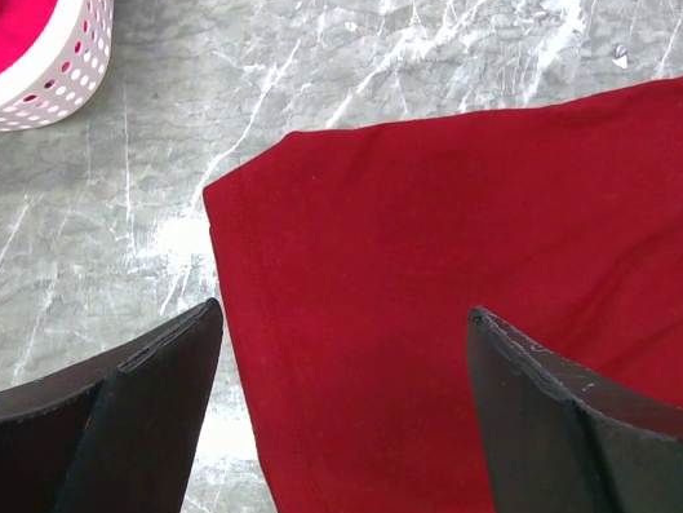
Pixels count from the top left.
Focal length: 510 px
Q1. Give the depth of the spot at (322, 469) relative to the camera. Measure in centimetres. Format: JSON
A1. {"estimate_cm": 29.3}

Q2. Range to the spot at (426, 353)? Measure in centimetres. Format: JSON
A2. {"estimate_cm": 30.1}

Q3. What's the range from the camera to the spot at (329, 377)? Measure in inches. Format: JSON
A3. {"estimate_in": 11.7}

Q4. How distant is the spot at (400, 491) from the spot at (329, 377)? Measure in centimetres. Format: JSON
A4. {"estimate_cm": 7.7}

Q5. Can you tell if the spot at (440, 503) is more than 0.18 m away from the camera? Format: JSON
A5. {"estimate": true}

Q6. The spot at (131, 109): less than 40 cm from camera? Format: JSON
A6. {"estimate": true}

